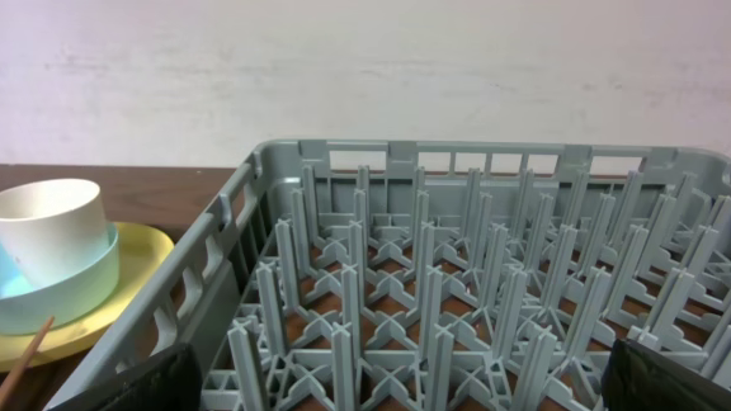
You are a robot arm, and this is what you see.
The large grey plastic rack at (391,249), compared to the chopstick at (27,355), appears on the right side in the image.
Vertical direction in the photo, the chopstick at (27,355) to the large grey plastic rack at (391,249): up.
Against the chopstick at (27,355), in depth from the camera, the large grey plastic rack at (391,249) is farther.
